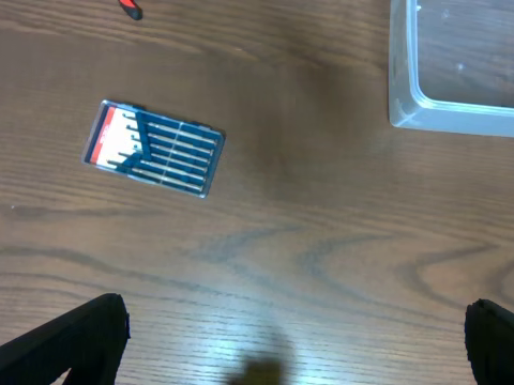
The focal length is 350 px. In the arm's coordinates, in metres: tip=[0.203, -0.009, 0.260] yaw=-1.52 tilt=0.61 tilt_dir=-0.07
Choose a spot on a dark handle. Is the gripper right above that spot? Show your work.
Dark handle: at (135, 16)
Where the gripper would land: (275, 263)
Gap right in the picture ≈ -0.160 m
Gap up in the picture ≈ 0.267 m
Picture right, in the arm's axes = (cos(yaw), sin(yaw)) = (cos(-1.52), sin(-1.52)) = (0.051, -0.999)
Picture up, in the arm's axes = (-sin(yaw), cos(yaw)) = (0.999, 0.051)
Move = gap right * picture right + gap up * picture up = -0.160 * (0.051, -0.999) + 0.267 * (0.999, 0.051) = (0.259, 0.173) m
Goal = tip + move = (0.203, -0.009) + (0.259, 0.173) = (0.462, 0.164) m
Length of the move = sqrt(0.259^2 + 0.173^2) = 0.311 m
Lined up (within 0.02 m)? 0.311 >= 0.02, so no
